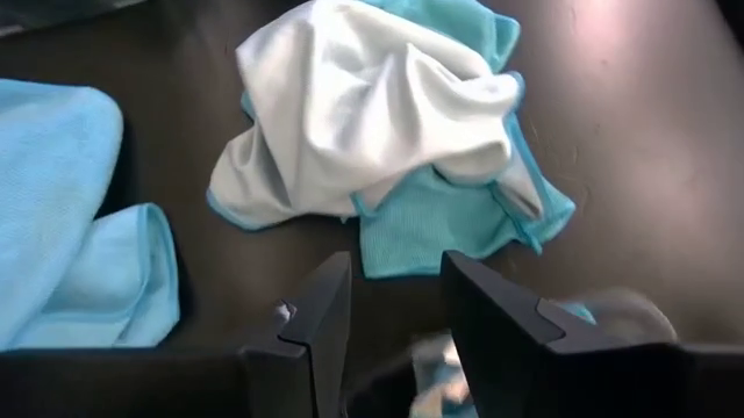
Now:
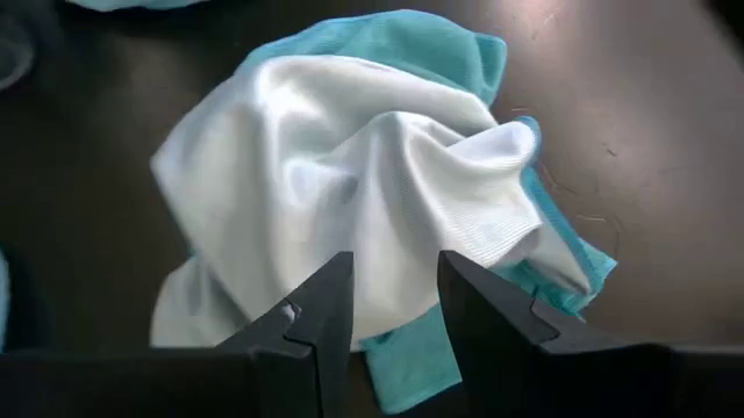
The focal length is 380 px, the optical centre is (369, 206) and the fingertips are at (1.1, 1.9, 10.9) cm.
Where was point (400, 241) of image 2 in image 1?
[393, 127]
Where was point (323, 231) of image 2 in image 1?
[342, 113]
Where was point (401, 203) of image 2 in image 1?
[400, 107]
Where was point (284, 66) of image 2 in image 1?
[336, 3]
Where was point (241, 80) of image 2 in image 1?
[304, 7]
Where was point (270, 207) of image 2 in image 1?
[308, 91]
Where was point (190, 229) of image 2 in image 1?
[252, 97]
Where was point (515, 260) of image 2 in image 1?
[484, 177]
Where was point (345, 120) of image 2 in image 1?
[374, 53]
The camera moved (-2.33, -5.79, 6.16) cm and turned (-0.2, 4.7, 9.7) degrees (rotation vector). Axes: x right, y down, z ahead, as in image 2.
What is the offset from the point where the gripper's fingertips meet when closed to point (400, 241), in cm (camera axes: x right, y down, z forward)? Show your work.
In image 1: (393, 127)
Lens distortion: small
With the camera's turn undone = (393, 127) rotated by (0.2, -4.7, -9.7) degrees = (348, 125)
Shift in y = 125 - 241 = -116 px
Pixels from centre = 125 - 206 = -81 px
Depth = (focal length * move down - pixels from centre * move ahead) / shift = (380 * (-5.79) - (-81) * 6.16) / (-116) = (-2200.2 - (-498.96)) / (-116) = -1701.24 / (-116) = 14.7 cm
Right of the camera = (x - centre x) * depth / focal length = (400 - 369) * 14.7 / 380 = 1.2 cm
Down from the camera = (y - centre y) * depth / focal length = (241 - 206) * 14.7 / 380 = 1.4 cm
Offset = (right, down, depth) - fingertips = (1.2, 1.4, 14.7) - (1.1, 1.9, 10.9) = (0.1, -0.5, 3.8) cm
Would the fingertips close on that exact spot? no
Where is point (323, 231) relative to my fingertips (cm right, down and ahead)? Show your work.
In image 1: (342, 113)
Lens distortion: small
With the camera's turn undone = (342, 113) rotated by (0.2, -4.7, -9.7) degrees = (295, 119)
Shift in y = 119 - 231 = -112 px
Pixels from centre = 119 - 206 = -87 px
Depth = (focal length * move down - pixels from centre * move ahead) / shift = (380 * (-5.79) - (-87) * 6.16) / (-112) = (-2200.2 - (-535.92)) / (-112) = -1664.28 / (-112) = 14.9 cm
Right of the camera = (x - centre x) * depth / focal length = (323 - 369) * 14.9 / 380 = -1.8 cm
Down from the camera = (y - centre y) * depth / focal length = (231 - 206) * 14.9 / 380 = 1.0 cm
Offset = (right, down, depth) - fingertips = (-1.8, 1.0, 14.9) - (1.1, 1.9, 10.9) = (-2.9, -0.9, 4.0) cm
Would the fingertips close on that exact spot? no
